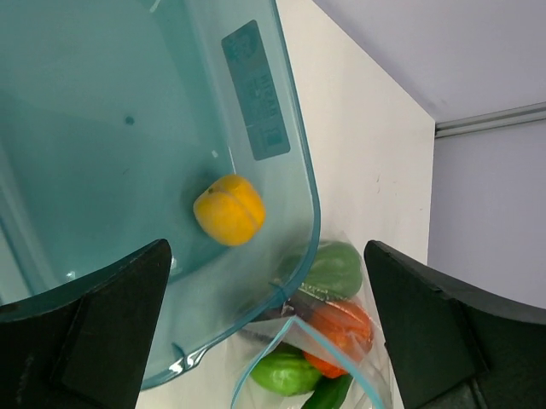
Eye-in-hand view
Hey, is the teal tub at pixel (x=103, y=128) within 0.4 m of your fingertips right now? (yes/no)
yes
